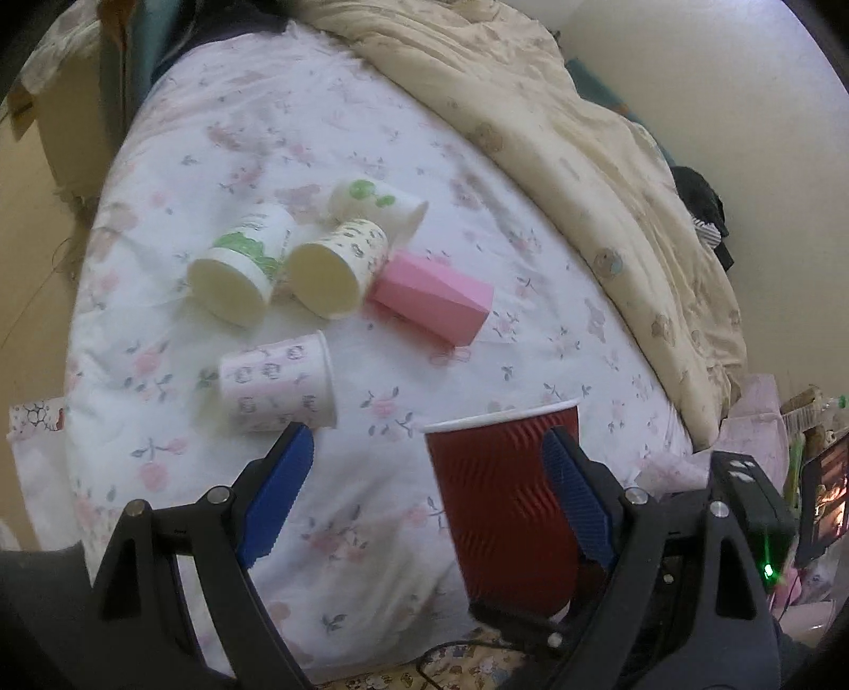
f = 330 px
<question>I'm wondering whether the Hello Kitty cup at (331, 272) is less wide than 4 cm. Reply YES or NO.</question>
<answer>NO</answer>
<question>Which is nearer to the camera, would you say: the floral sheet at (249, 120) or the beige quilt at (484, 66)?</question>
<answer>the floral sheet</answer>
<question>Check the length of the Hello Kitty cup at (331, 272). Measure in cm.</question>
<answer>9 cm</answer>
